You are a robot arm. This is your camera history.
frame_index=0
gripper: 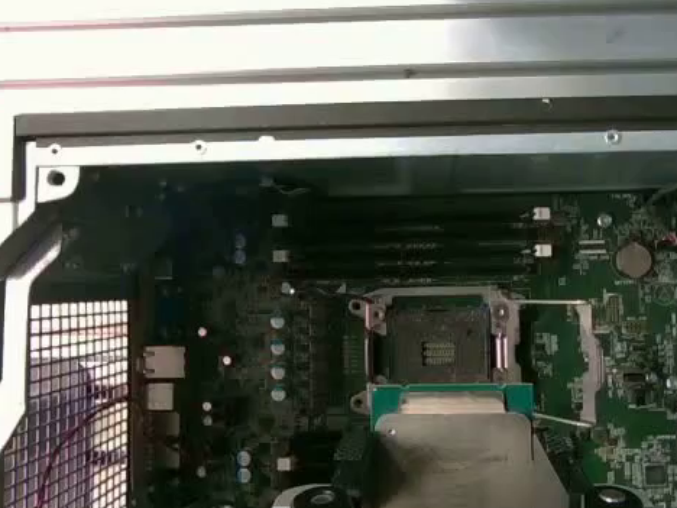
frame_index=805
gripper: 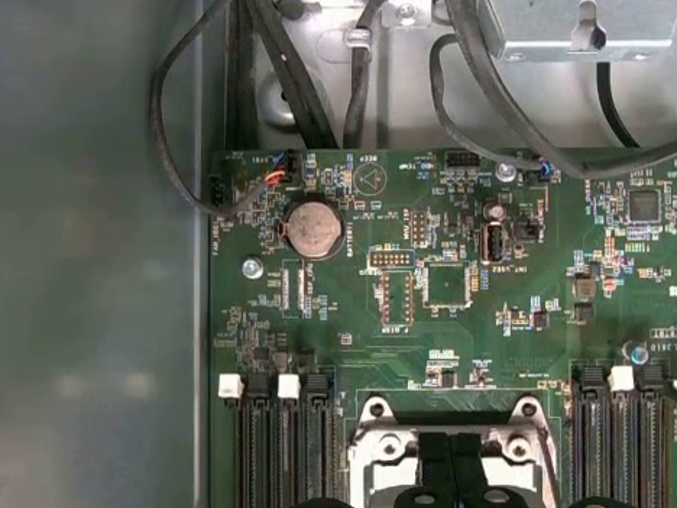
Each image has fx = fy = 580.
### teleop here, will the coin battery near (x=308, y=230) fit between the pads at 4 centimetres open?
Yep.

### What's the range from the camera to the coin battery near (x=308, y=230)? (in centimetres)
20.9 centimetres.

